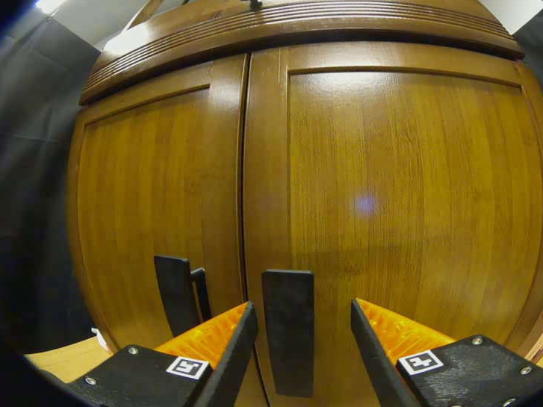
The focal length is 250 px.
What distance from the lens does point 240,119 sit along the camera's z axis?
18.5cm

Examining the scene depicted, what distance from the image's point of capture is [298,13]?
165 mm

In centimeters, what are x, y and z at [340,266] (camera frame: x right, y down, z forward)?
(4.9, 5.2, 16.1)

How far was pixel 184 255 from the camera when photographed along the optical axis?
7.91 inches

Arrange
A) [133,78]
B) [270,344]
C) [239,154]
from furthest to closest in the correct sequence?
[133,78]
[239,154]
[270,344]

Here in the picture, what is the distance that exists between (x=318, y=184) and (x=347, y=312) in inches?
4.46

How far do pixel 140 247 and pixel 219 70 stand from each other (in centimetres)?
21.2

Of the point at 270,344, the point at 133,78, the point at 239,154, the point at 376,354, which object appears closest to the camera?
the point at 376,354

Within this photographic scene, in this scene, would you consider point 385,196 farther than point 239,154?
No

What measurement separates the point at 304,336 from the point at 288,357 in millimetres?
27

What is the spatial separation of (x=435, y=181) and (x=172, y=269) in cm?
20.0

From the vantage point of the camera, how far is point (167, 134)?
20.7 centimetres

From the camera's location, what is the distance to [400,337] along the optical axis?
8.8 cm

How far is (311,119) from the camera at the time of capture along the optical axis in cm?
16.6

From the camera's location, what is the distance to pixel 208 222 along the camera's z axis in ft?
0.635

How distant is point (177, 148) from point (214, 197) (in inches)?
2.60

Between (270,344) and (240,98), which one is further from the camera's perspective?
(240,98)

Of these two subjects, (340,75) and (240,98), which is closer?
(340,75)

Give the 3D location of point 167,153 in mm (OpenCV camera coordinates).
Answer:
(-99, -52, 207)

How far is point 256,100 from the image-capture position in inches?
7.01

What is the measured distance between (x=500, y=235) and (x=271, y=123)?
8.24 inches

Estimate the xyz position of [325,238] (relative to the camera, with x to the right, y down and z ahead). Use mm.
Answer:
(38, 28, 165)

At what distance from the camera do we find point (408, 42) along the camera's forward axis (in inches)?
5.75
